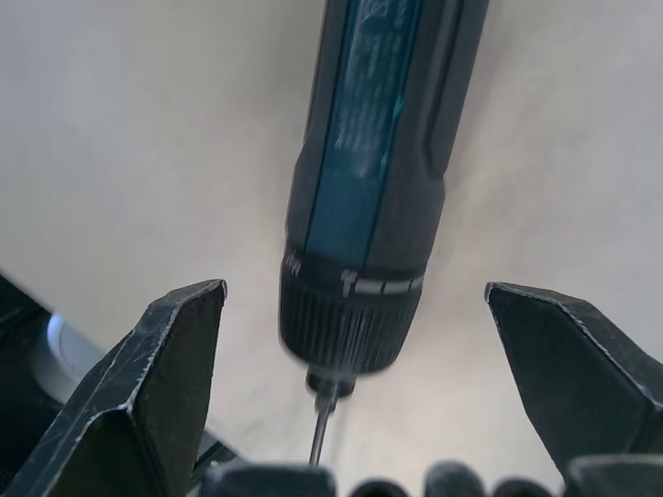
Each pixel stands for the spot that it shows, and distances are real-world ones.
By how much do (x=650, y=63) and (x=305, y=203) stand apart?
94 mm

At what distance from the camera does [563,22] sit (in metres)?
0.100

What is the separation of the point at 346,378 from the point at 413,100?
0.068 m

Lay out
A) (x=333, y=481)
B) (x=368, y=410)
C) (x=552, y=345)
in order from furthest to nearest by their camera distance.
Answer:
(x=368, y=410) > (x=552, y=345) > (x=333, y=481)

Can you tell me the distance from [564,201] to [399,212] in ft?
0.187

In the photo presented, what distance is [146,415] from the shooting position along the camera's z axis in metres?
0.060

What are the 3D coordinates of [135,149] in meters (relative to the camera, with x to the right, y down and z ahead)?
(-0.062, -0.031, 0.130)

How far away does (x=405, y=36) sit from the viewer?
0.265 ft

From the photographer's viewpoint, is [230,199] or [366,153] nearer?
[366,153]

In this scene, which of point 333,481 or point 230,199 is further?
point 230,199

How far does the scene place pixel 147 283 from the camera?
5.69 inches

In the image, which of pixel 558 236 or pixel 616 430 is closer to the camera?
pixel 616 430

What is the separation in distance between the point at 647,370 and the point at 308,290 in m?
0.066

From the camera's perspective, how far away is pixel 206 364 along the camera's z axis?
0.092m

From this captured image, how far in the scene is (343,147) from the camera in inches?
3.49

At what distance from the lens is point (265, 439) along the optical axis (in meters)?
0.157

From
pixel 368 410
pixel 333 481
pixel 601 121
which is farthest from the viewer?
pixel 368 410

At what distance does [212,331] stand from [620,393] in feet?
0.273

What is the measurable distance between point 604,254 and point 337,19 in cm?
9.9

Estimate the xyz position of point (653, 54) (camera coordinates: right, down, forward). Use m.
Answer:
(0.081, -0.048, 0.100)

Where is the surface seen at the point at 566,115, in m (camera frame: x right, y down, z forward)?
(0.064, -0.035, 0.108)

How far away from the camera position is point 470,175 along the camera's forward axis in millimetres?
116

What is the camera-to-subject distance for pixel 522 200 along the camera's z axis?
0.382 feet
